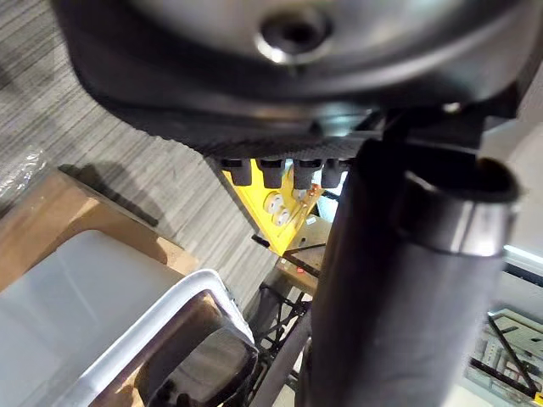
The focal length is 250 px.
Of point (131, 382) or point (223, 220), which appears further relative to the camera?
point (223, 220)

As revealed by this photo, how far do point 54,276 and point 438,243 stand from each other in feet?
2.073

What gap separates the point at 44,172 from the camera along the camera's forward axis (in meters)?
0.590

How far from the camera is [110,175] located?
28.26 inches

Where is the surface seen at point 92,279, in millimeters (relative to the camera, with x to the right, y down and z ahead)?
(-336, 103, 445)

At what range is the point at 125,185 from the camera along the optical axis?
0.765 metres

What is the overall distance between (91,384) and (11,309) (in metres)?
0.299

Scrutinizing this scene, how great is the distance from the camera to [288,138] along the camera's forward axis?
6.2 cm

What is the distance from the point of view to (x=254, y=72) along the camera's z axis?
0.046 m

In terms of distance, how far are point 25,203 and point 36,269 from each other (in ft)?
0.621

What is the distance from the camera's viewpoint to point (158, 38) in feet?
0.147

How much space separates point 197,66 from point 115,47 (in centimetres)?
1.6

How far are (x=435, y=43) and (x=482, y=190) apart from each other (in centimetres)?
2.7

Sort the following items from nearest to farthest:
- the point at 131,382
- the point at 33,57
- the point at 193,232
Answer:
1. the point at 131,382
2. the point at 33,57
3. the point at 193,232

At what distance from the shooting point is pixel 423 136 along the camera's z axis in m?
0.049

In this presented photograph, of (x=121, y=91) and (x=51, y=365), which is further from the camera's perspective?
(x=51, y=365)

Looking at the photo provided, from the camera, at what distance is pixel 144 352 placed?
0.354 m

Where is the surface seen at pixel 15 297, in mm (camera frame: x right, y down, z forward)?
(-507, 144, 472)

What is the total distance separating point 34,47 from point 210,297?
61.5 centimetres

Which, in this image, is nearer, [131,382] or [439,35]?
[439,35]

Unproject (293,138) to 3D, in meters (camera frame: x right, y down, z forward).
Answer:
(0.002, -0.020, 0.062)

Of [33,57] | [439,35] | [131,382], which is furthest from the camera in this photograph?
[33,57]

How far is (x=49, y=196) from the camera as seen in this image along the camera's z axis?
56.3cm
